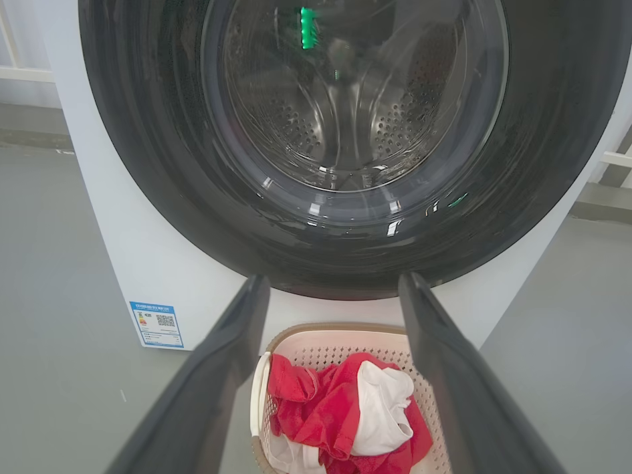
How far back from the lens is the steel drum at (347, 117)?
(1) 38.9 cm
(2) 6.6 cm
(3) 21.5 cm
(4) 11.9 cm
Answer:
(1)
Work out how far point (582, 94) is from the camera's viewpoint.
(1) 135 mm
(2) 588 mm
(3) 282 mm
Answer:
(3)
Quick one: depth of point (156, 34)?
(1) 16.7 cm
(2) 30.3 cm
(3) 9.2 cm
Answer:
(2)
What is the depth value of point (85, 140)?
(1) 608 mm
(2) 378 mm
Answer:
(2)
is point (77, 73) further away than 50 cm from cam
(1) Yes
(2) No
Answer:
(2)
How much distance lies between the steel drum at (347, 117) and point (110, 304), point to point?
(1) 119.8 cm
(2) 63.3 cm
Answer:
(2)
